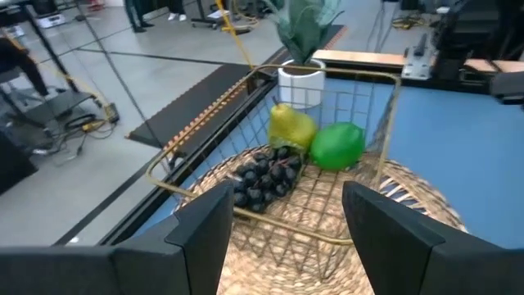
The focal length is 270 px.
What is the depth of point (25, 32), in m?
3.156
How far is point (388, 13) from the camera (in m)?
3.340
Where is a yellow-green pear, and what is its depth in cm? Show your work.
Pixel: (290, 127)
Opposite edges: (269, 124), (316, 131)
Size in the image = √((316 − 269)² + (131 − 124)²) = 48 px
Actual size ≈ 7.4 cm
Depth = focal length × actual size ÷ size in the image = 270 × 7.4 ÷ 48 = 41.6 cm
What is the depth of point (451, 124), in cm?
46.1
